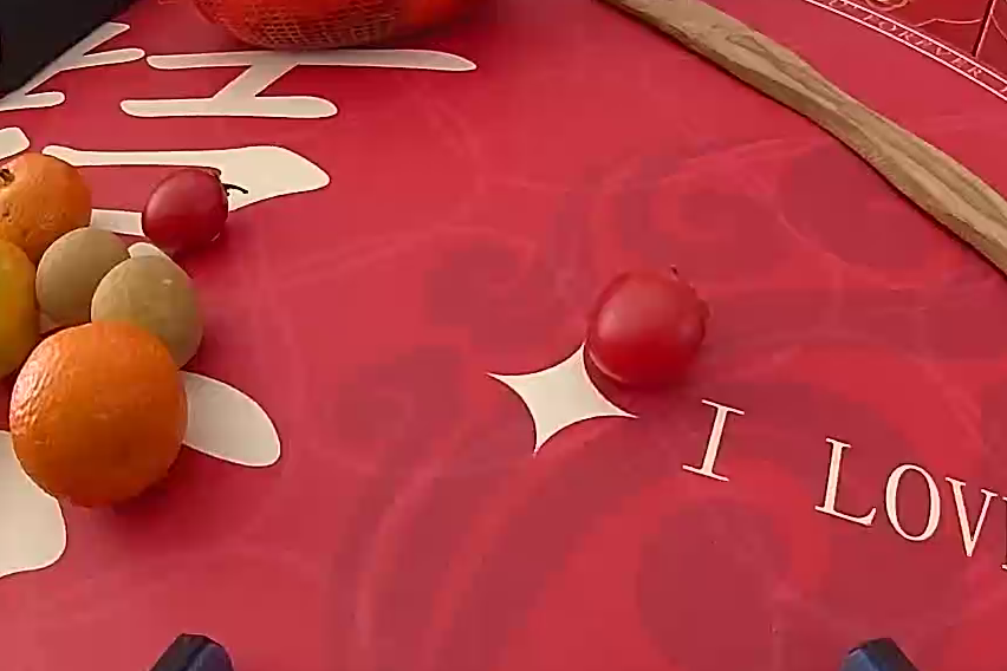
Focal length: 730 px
Q1. How wide must the gripper open to fit around the cherry tomato located at (648, 323), in centimeters? Number only.
A1. 2.1

Q2. Straight-line distance, the cherry tomato located at (648, 323) to the long wooden strip located at (897, 151), in centimeters? Number only.
A2. 12.5

Q3. I'd like to know which is nearer the camera: the long wooden strip located at (897, 151) or the cherry tomato located at (648, 323).
A3. cherry tomato

